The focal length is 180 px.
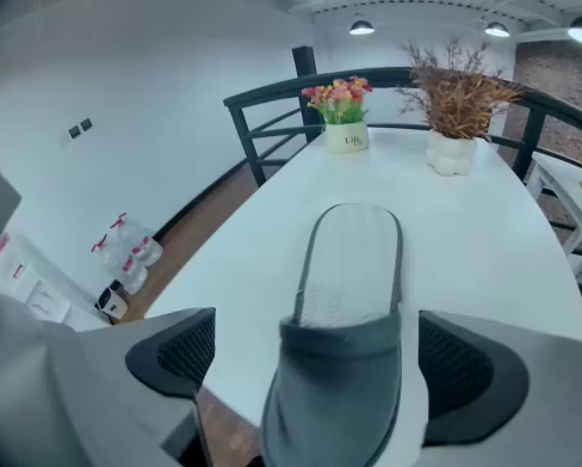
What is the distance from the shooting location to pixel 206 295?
24.9cm

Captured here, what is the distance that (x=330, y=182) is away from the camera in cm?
37.8

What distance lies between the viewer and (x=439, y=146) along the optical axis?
0.283m

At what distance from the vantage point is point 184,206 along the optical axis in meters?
2.261

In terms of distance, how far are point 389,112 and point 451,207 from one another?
16.940 feet

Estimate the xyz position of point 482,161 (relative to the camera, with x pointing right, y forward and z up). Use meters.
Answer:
(0.504, 0.300, 0.193)

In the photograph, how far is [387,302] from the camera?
0.170m

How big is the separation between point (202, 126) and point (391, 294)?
112.97 inches

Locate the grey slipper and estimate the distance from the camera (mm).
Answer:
[344,274], 211 mm

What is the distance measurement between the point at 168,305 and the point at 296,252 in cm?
21.9

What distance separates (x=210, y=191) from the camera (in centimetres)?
256.1

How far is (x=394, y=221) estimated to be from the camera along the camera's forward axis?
24.3 cm

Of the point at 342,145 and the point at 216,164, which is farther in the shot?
the point at 216,164

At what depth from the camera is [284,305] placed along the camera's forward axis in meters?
0.209

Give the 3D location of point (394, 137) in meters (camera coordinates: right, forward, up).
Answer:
(0.333, 0.490, 0.319)

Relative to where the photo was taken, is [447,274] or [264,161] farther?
[264,161]

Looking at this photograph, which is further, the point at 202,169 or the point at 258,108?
the point at 258,108

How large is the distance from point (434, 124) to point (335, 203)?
0.282m
